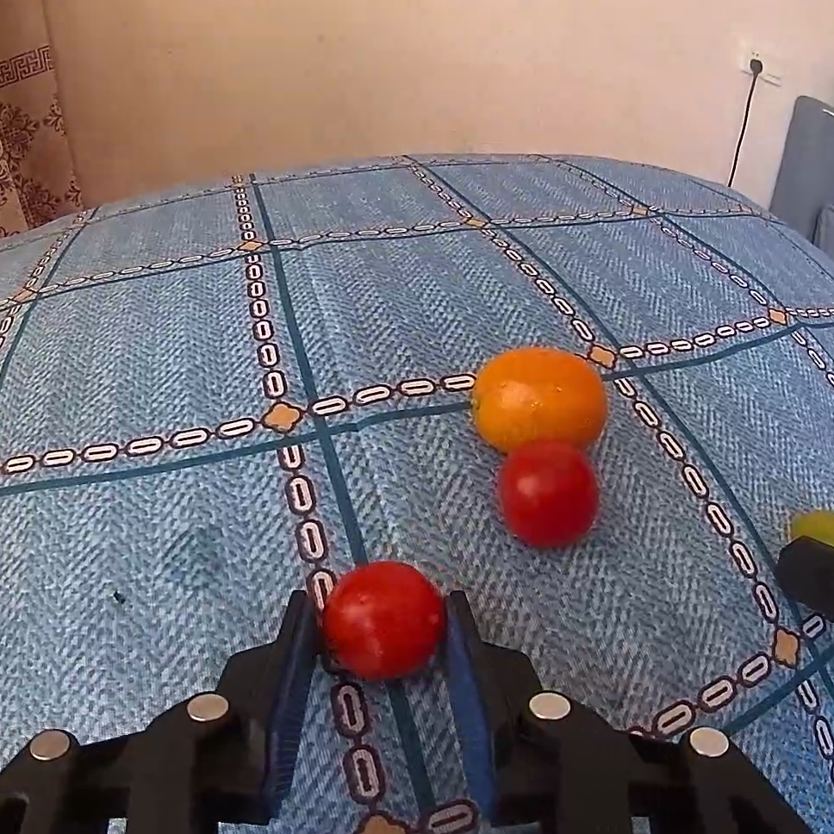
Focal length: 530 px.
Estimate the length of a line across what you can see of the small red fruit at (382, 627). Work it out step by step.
Real span ~ 2.7 cm
Edge pixels: (382, 561), (382, 679)
Span in pixels = 679 - 561 = 118 px
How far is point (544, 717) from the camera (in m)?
0.075
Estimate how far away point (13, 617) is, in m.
0.122
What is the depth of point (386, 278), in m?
0.225
